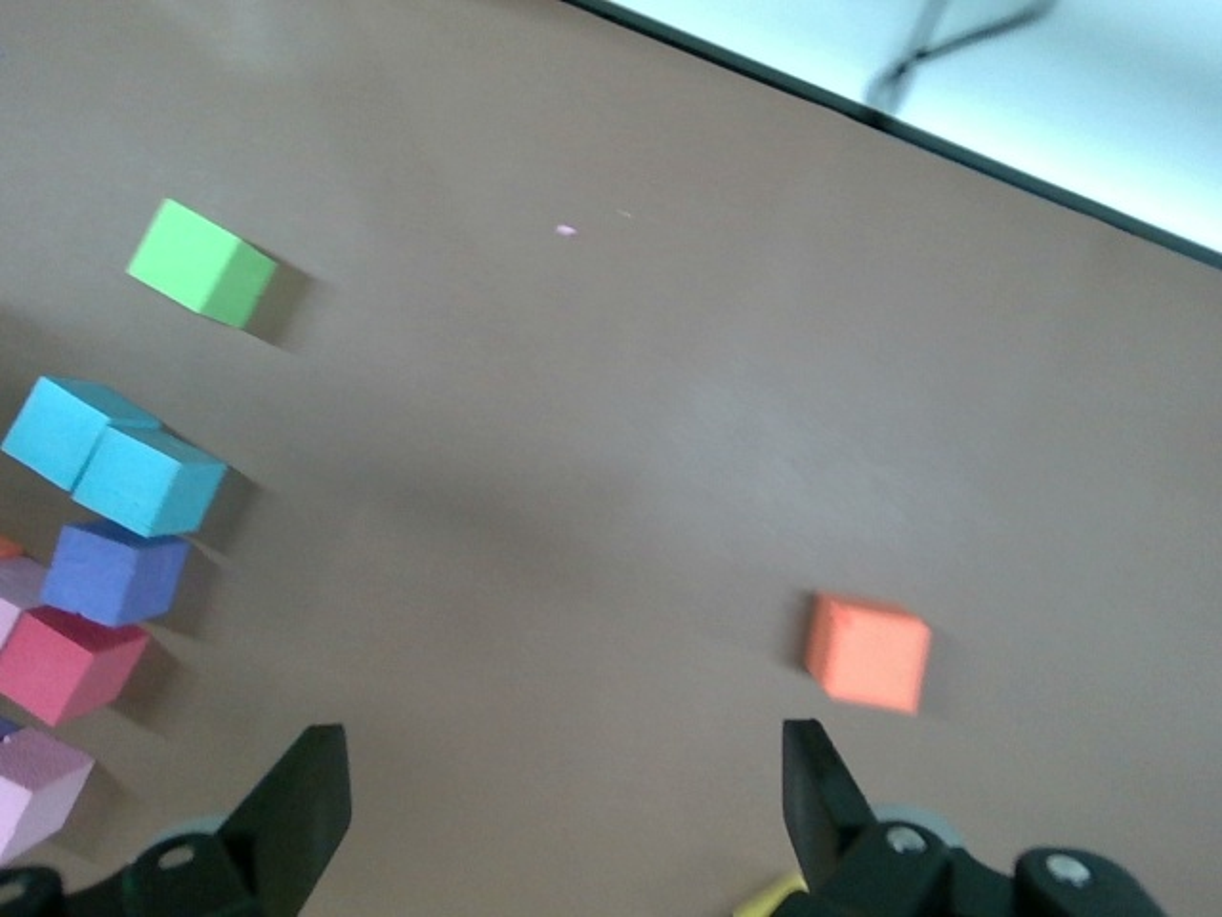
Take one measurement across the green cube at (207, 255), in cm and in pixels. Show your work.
True size ≈ 5.9 cm
Edges: (181, 303), (223, 229)
Apparent size = √((223 - 181)² + (303 - 229)²) = 85 px
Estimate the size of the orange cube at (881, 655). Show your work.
True size ≈ 8.1 cm
Edges: (807, 642), (924, 663)
Apparent size = √((924 - 807)² + (663 - 642)²) = 119 px
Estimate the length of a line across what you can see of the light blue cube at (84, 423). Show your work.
True size ≈ 8.0 cm
Edges: (49, 480), (107, 388)
Apparent size = √((107 - 49)² + (480 - 388)²) = 109 px
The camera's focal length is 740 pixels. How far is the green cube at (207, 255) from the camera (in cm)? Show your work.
Distance = focal length · true size / apparent size = 740 · 5.9 / 85 = 51.4 cm
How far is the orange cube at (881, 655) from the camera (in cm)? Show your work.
Distance = focal length · true size / apparent size = 740 · 8.1 / 119 = 50.4 cm
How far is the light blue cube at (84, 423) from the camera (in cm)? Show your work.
Distance = focal length · true size / apparent size = 740 · 8.0 / 109 = 54.3 cm
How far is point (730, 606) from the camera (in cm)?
55.6
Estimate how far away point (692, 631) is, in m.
0.557
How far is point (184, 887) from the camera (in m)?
0.096
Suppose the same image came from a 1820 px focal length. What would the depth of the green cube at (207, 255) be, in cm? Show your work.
Distance = focal length · true size / apparent size = 1820 · 5.9 / 85 = 126.3 cm
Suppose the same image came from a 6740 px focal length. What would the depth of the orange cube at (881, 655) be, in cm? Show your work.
Distance = focal length · true size / apparent size = 6740 · 8.1 / 119 = 458.8 cm
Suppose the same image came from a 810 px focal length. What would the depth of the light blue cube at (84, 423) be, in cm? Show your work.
Distance = focal length · true size / apparent size = 810 · 8.0 / 109 = 59.4 cm
